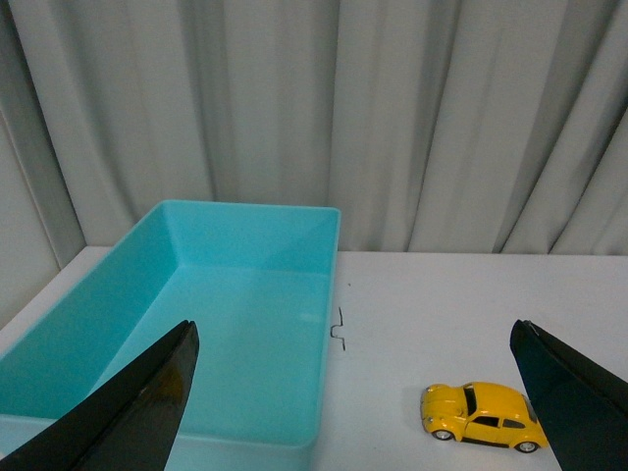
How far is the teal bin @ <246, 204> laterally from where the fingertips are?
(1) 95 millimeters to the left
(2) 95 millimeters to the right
1
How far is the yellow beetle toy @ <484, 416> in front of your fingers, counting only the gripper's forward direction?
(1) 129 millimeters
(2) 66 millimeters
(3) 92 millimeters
1
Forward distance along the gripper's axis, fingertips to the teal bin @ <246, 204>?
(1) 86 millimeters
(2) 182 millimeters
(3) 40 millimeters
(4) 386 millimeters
4
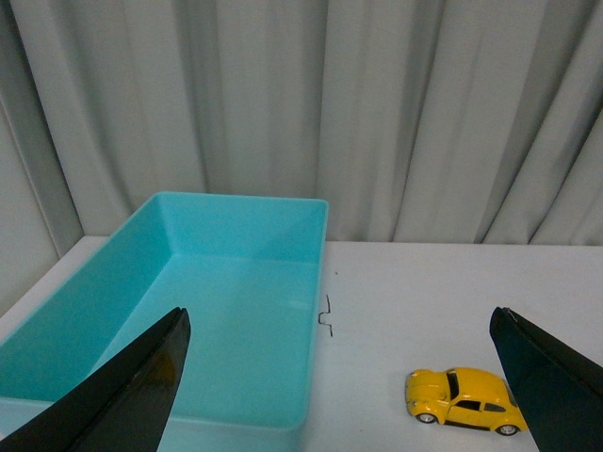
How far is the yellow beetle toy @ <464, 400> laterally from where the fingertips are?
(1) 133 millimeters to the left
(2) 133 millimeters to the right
2
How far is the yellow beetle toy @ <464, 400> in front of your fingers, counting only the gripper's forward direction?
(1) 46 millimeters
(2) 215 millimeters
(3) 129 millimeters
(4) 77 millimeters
3
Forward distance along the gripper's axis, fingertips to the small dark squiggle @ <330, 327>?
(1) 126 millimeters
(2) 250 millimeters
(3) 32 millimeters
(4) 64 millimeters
2
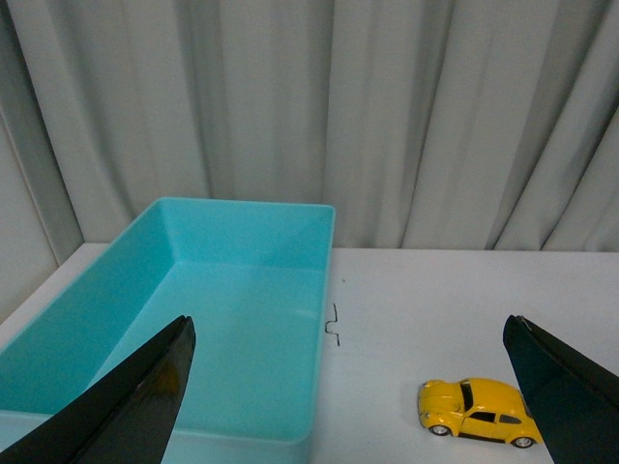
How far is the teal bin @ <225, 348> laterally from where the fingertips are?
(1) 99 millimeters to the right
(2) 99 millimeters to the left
2
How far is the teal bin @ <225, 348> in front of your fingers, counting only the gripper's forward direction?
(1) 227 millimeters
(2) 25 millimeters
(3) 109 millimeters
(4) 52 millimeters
1
